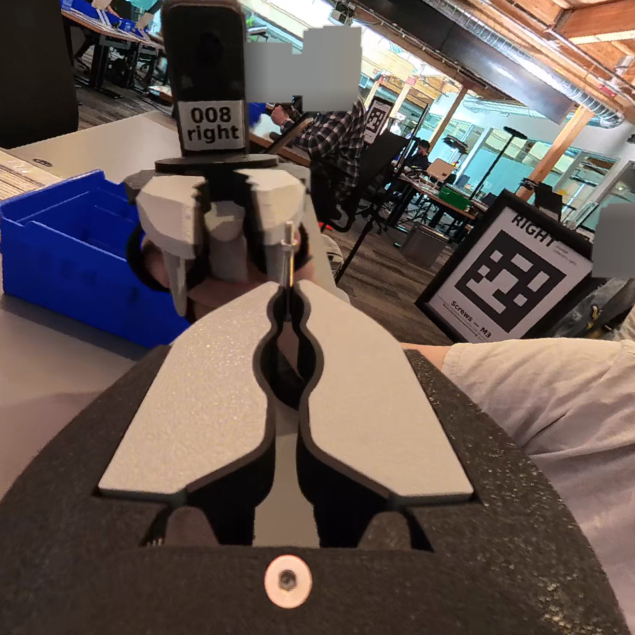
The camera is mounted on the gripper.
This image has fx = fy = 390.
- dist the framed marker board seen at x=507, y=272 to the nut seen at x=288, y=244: 0.784 m.
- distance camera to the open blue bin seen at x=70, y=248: 0.359 m.
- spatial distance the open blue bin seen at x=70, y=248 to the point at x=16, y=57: 1.024 m.
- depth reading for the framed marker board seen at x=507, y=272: 0.817 m.
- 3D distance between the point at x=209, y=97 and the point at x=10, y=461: 0.290 m.
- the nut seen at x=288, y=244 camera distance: 0.142 m.
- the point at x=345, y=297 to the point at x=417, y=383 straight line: 0.767 m.
